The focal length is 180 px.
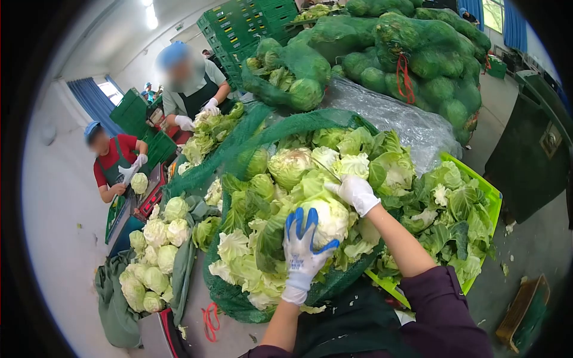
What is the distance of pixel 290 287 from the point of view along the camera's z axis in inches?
14.14

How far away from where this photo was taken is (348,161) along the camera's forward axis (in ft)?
1.734

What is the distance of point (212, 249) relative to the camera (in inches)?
21.87

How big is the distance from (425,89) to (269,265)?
2.985 feet

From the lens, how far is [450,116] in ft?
1.766

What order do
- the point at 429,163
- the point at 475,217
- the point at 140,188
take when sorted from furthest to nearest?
1. the point at 140,188
2. the point at 429,163
3. the point at 475,217

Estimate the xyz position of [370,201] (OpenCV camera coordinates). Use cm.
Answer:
(14.9, 3.0, 38.7)

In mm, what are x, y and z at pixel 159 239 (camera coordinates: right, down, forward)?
(-608, 216, 580)

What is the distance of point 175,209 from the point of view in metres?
0.667

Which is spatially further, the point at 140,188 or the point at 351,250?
the point at 140,188

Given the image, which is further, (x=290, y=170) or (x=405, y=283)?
(x=290, y=170)

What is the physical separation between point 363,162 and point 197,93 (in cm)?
112.4

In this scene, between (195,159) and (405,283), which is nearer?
(405,283)

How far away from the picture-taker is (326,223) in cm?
39.3

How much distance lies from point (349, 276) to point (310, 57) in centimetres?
88.6

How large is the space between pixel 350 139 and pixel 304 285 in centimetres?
42.0

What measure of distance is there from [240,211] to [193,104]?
90.1 centimetres

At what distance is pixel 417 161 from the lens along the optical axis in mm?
553

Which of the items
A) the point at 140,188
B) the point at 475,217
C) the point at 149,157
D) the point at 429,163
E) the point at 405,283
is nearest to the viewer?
the point at 405,283

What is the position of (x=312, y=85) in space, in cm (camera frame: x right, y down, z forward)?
(4.3, -44.2, 70.0)

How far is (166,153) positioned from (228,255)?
6.696 ft

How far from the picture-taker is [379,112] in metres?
0.711

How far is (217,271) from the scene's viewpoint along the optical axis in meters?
0.514
